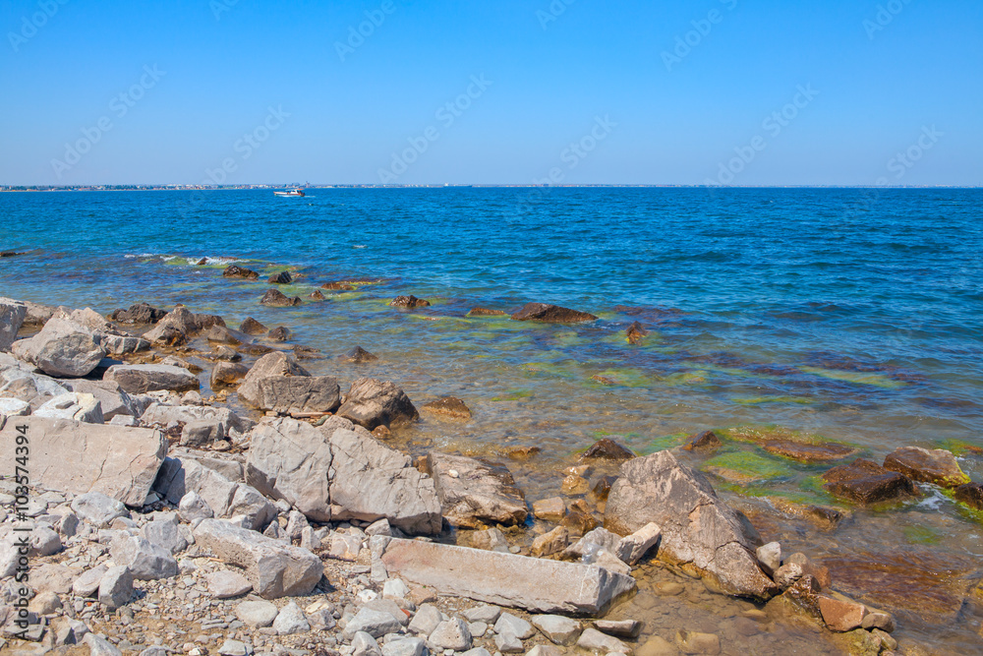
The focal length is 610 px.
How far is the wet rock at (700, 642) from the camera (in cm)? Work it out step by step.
Opposite edges: (676, 640), (719, 645)
Physical size ≈ 35.3 cm
Size in the image = √((719 - 676)² + (645 - 640)²) = 43 px
Distance from the camera = focal length × physical size / size in the image = 610 × 35.3 / 43 = 500.8 cm
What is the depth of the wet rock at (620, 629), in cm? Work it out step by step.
Opposite edges: (593, 625), (642, 625)
Physical size ≈ 38.9 cm
Size in the image = 642 - 593 = 49 px
Distance from the camera = focal length × physical size / size in the image = 610 × 38.9 / 49 = 484.3 cm
